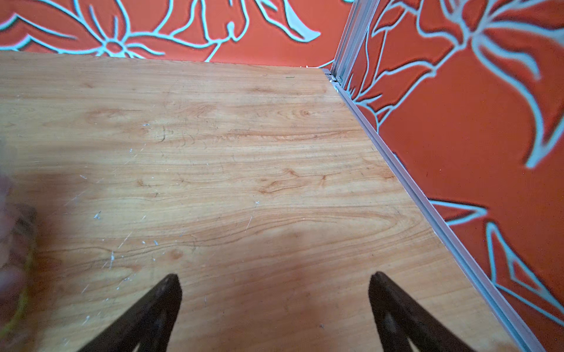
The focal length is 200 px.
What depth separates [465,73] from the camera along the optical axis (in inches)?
9.36

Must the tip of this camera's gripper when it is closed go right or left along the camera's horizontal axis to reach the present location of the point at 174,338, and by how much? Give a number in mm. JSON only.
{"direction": "left", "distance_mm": 69}

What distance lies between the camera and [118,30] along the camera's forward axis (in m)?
0.355

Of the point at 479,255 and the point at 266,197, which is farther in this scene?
the point at 479,255

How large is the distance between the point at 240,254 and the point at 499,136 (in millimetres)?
294

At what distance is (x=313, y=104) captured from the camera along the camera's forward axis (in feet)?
1.151

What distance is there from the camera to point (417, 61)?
0.294 m

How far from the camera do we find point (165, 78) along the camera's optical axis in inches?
12.87

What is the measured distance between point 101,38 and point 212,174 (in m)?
0.361

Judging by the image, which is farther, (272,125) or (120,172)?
(272,125)

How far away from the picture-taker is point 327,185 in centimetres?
23.8

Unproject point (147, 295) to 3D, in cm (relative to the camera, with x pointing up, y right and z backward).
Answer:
(-4.6, -5.1, -7.8)

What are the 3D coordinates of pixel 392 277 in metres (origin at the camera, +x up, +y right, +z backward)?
(-0.091, 0.108, -0.182)

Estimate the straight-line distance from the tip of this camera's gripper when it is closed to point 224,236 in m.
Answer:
0.097

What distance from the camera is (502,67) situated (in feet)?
0.678

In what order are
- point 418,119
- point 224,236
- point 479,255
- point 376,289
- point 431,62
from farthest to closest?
point 418,119 > point 431,62 > point 479,255 > point 224,236 > point 376,289

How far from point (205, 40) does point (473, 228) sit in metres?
0.520

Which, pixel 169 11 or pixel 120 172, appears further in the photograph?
pixel 169 11

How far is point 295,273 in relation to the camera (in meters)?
0.171

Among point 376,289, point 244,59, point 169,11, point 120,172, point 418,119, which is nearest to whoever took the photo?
point 376,289

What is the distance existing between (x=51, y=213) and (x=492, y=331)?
1.276 ft

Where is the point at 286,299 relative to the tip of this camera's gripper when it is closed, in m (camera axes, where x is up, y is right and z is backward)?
(-0.044, 0.008, -0.062)

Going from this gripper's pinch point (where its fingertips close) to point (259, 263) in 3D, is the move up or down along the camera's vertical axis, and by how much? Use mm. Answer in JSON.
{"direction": "down", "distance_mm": 24}

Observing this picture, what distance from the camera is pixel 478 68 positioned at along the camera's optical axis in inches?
8.88

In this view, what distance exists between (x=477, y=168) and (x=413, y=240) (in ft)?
0.393

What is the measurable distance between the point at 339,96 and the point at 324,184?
222 mm

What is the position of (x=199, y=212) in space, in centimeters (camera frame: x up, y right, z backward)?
(-3.6, -7.4, -19.0)
